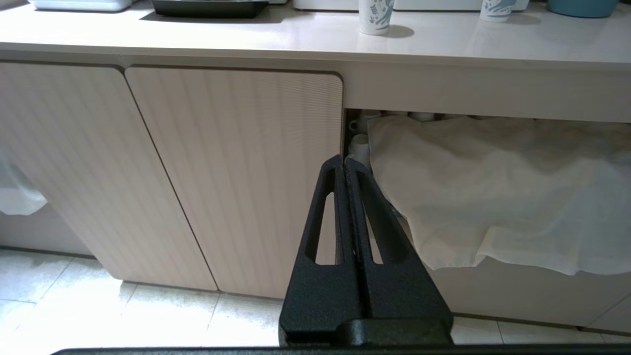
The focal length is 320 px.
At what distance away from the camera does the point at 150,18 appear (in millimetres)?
687

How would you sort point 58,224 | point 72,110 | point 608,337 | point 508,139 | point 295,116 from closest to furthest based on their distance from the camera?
point 295,116, point 72,110, point 508,139, point 608,337, point 58,224

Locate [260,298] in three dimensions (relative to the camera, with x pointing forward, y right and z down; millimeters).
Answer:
(1159, -203, 430)

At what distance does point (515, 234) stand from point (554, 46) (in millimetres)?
481

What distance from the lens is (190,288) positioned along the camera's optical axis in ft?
3.927

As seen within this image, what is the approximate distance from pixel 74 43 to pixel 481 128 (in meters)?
0.910

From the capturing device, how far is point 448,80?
0.536m

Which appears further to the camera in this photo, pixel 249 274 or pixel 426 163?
pixel 249 274

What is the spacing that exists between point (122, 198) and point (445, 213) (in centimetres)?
86.3

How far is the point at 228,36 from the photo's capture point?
0.593 meters

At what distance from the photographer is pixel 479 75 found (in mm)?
524

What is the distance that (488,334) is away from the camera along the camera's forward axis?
105.3 cm

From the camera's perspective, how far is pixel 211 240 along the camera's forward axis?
3.065ft

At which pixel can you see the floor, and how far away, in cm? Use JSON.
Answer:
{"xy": [74, 306], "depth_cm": 116.4}

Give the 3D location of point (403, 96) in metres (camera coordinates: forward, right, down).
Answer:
(0.570, 0.155, -0.147)

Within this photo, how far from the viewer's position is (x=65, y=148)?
760mm

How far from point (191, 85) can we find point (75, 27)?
11.76 inches

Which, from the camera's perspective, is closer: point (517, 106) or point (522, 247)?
point (517, 106)
